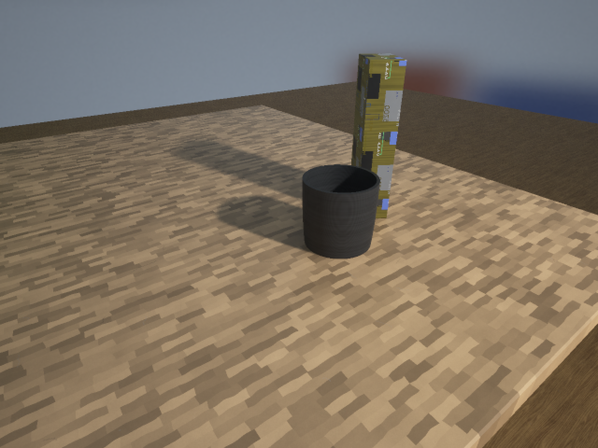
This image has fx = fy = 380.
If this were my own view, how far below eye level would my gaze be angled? approx. 29 deg
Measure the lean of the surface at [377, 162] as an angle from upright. approx. 0 deg
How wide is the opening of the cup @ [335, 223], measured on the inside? approx. 8.1 centimetres
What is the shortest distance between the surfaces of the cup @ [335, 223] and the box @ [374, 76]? approx. 2.0 centimetres
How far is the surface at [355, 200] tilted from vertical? approx. 0 deg
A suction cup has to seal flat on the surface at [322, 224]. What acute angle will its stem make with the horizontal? approx. 2 deg
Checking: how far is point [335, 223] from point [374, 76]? approx. 17.6 centimetres
